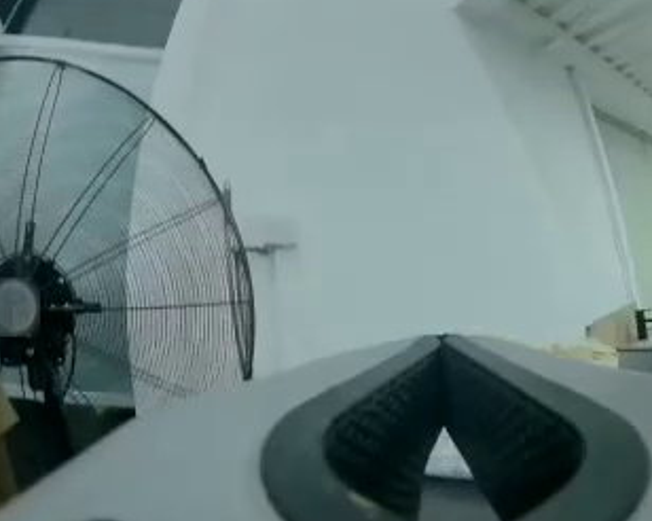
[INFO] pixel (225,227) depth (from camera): 77.7 cm
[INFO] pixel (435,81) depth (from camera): 110.1 cm
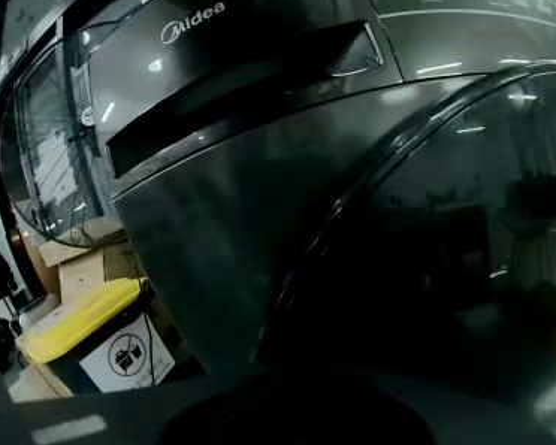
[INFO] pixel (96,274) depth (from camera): 87.6 cm
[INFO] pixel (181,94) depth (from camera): 12.6 cm
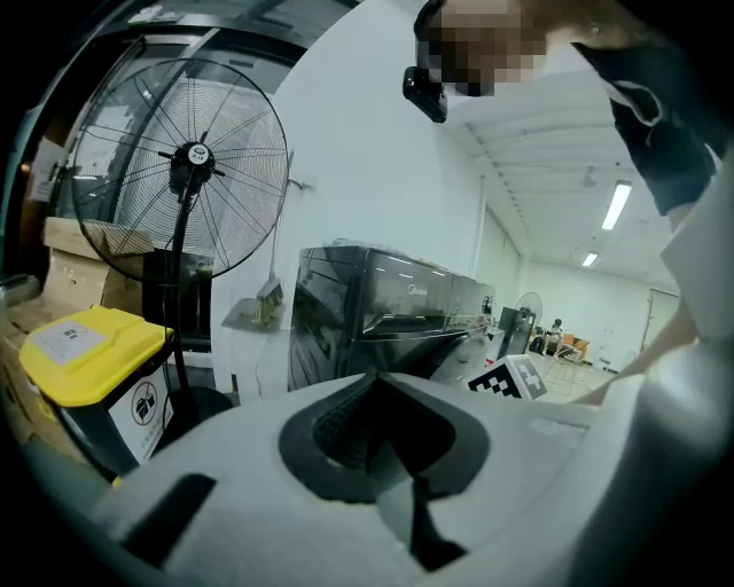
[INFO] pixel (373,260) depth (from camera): 23.4 cm
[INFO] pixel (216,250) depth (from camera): 60.0 cm
